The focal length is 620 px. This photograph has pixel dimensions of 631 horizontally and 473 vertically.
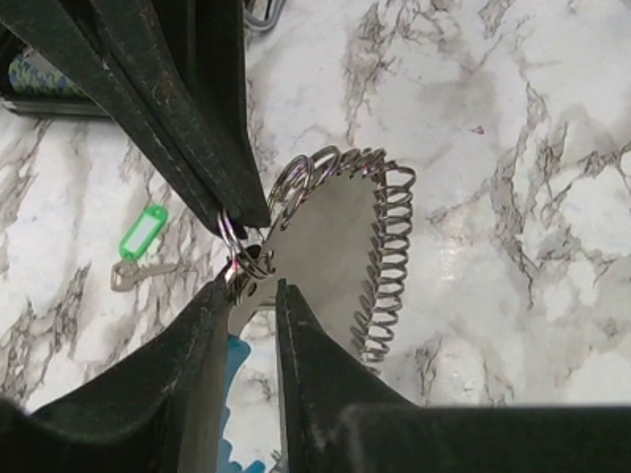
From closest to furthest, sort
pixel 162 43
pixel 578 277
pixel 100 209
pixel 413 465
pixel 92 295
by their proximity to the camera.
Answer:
pixel 413 465 → pixel 162 43 → pixel 578 277 → pixel 92 295 → pixel 100 209

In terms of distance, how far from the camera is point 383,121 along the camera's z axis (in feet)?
1.460

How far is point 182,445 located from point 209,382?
0.026 meters

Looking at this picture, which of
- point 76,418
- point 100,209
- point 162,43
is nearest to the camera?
point 76,418

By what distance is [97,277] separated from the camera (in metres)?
0.460

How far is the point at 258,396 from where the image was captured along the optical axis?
1.253 feet

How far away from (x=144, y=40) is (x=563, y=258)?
11.80 inches

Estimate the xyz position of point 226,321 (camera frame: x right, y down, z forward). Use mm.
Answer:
(-21, 20, 143)

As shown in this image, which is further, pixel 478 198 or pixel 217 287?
pixel 478 198

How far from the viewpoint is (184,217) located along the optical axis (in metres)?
0.460

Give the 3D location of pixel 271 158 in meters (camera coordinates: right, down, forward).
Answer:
(-0.033, -0.058, 0.460)

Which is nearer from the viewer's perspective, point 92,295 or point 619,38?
point 619,38

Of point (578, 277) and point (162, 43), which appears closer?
point (162, 43)

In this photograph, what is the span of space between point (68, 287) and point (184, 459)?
16.44 inches

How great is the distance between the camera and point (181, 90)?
0.139m

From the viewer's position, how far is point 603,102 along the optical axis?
401 millimetres

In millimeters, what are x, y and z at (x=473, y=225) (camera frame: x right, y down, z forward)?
(98, -7, 391)

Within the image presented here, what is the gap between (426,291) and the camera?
381 mm

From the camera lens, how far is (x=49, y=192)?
0.515 meters

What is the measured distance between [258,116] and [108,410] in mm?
423

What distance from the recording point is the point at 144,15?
0.131 m

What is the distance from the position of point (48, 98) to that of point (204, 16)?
1.327 feet

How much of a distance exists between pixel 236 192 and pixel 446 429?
118 mm
